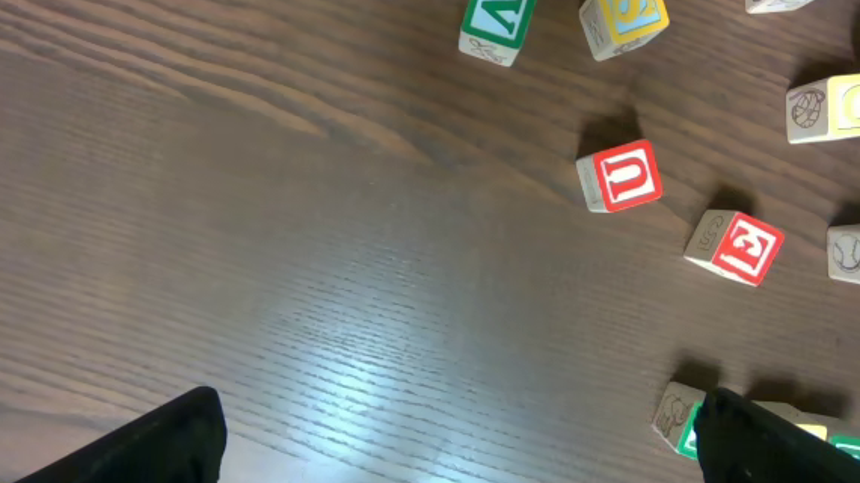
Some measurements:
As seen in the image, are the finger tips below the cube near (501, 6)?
Yes.

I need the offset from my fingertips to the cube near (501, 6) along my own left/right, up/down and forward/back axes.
The gripper-frame move from the fingertips to the cube near (501, 6) is 2.2 cm to the right, 7.1 cm up and 18.7 cm forward.

